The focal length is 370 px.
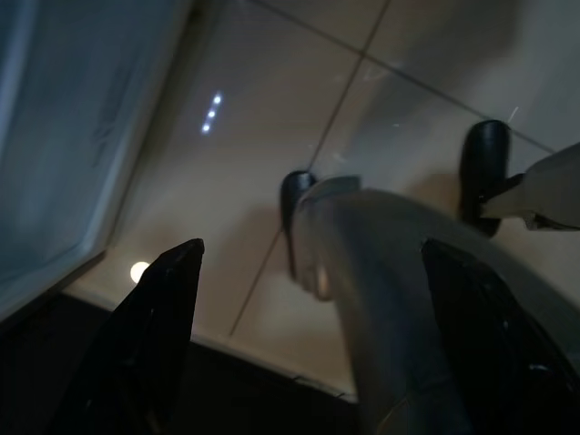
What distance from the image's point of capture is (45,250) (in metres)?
0.401

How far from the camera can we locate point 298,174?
57.0 cm

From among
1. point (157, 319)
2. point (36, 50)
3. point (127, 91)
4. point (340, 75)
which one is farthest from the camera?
point (340, 75)

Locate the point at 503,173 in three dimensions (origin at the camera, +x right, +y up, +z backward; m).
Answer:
(0.330, 0.068, -0.556)

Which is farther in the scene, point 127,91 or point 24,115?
point 127,91

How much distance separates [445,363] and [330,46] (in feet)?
1.687

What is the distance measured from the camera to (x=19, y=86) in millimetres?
252

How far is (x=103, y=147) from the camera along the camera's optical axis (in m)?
0.420

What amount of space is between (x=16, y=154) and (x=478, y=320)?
1.085 ft

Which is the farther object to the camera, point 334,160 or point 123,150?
point 334,160

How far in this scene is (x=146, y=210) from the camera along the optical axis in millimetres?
576

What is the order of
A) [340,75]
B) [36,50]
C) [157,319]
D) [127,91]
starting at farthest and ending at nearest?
[340,75] → [127,91] → [36,50] → [157,319]

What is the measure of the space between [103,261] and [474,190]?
603 mm

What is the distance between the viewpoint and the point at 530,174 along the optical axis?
40.7 centimetres

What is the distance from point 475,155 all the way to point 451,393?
540 mm

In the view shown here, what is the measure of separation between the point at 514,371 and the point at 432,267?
0.038 meters

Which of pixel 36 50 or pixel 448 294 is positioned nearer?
pixel 448 294

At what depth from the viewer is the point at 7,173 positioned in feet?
0.910

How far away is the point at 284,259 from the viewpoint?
2.019 feet

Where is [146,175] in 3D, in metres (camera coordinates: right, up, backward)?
(-0.222, 0.065, -0.559)

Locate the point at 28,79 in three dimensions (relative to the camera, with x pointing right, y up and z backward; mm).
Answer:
(-187, 99, -256)

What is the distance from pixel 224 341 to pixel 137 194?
299 millimetres

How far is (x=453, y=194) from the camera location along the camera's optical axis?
590mm
